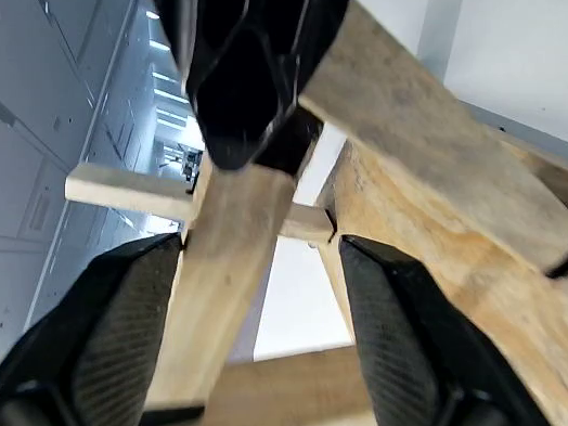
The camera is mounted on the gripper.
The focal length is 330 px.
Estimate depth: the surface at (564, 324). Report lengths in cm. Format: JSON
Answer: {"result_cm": 13}
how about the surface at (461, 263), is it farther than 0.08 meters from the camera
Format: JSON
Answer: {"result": true}
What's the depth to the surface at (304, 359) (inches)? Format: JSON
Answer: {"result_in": 7}
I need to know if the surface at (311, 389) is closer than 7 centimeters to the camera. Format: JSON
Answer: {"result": false}
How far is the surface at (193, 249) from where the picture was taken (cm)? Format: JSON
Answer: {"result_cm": 10}
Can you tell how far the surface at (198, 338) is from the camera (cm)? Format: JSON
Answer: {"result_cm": 12}
